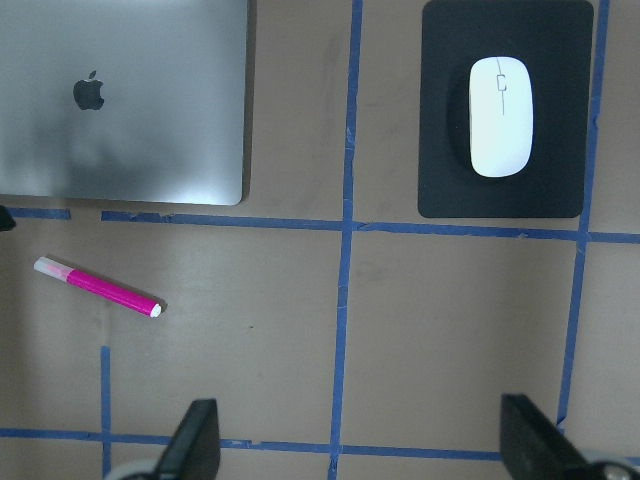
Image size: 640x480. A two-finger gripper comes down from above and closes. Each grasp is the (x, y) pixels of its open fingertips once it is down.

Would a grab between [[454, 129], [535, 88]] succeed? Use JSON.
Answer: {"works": true}

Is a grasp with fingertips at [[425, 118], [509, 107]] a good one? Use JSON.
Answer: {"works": false, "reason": "finger_hits_object"}

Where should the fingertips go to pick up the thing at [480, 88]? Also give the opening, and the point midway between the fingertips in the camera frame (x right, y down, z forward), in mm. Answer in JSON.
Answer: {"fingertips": [[454, 120], [535, 117]], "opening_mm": 79, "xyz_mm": [168, -118, 451]}

